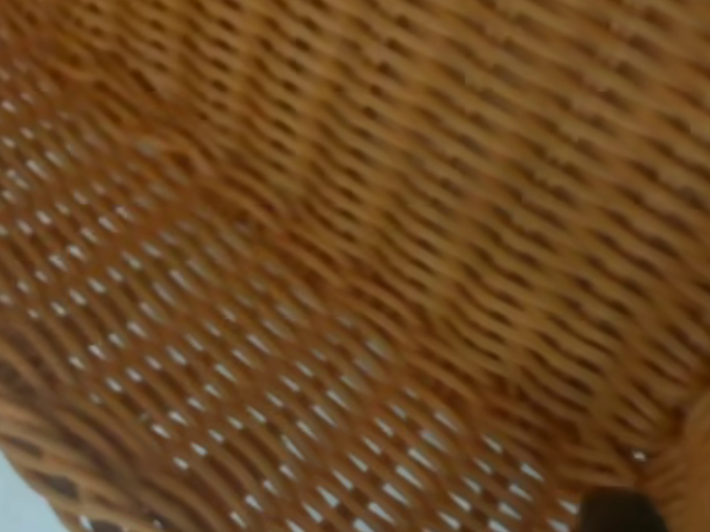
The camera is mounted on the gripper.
Operator: Roughly how far is the surface at column 536, row 509 from the surface at column 427, row 243 in the actual scene? Measure in centimetres. Use a full sentence.
Robot: As the crow flies, the surface at column 536, row 509 to the surface at column 427, row 243 is 6.4 centimetres.
Operator: i need the depth for the surface at column 162, row 41
Measure in centimetres. Use a full sentence.
Robot: From the viewpoint of this photo, the surface at column 162, row 41 is 27.1 centimetres away.
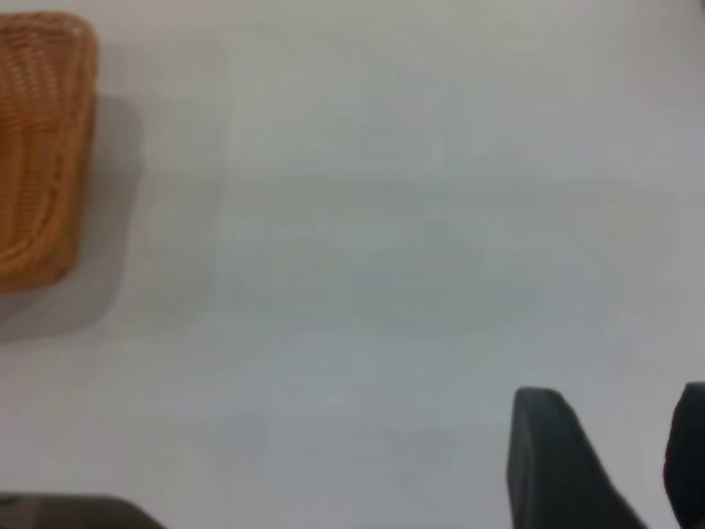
Operator: Roughly how far is the surface at column 609, row 68 from the surface at column 223, row 40 in the actual scene? Measure in centimetres. Use a full sentence.
Robot: As the crow flies, the surface at column 609, row 68 to the surface at column 223, row 40 is 30.9 centimetres.
Operator: i need the depth for the surface at column 468, row 183
Measure in centimetres. Use a full sentence.
Robot: From the viewpoint of this photo, the surface at column 468, row 183 is 48.6 centimetres away.
